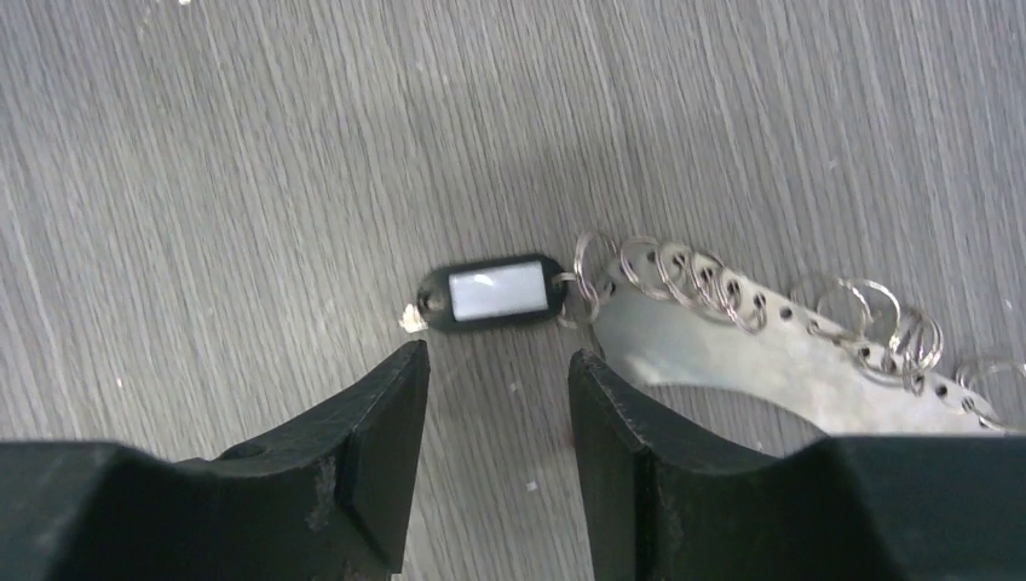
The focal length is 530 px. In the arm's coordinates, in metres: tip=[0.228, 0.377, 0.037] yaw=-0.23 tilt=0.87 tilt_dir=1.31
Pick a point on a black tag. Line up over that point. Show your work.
Black tag: at (496, 291)
Where the gripper would land: (494, 351)
Gap right in the picture: about 0.001 m
Gap up in the picture: about 0.020 m
Picture right, in the arm's axes = (cos(yaw), sin(yaw)) = (cos(-0.23), sin(-0.23)) = (0.974, -0.228)
Picture up, in the arm's axes = (-sin(yaw), cos(yaw)) = (0.228, 0.974)
Move = gap right * picture right + gap up * picture up = 0.001 * (0.974, -0.228) + 0.020 * (0.228, 0.974) = (0.006, 0.019) m
Target = tip + move = (0.228, 0.377) + (0.006, 0.019) = (0.234, 0.396) m
Length of the move = sqrt(0.006^2 + 0.019^2) = 0.01992 m
Lined up before moving (within 0.02 m)? 0.01992 < 0.02, so yes
